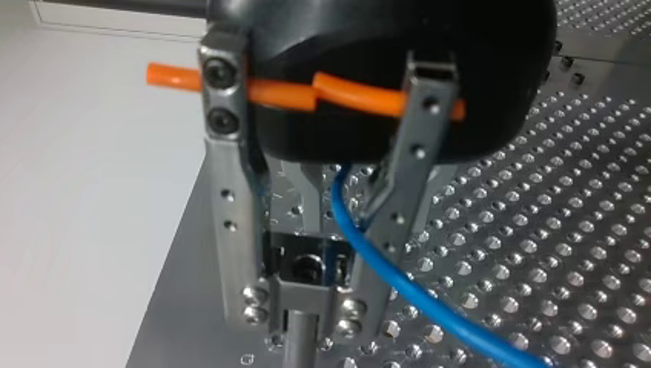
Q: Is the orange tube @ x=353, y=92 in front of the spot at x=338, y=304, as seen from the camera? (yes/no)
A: yes
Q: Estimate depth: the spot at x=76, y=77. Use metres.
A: about 0.358 m
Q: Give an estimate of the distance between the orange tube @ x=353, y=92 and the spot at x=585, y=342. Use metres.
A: about 0.215 m
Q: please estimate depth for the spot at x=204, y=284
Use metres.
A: about 0.227 m
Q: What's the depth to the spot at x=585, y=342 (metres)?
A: about 0.222 m
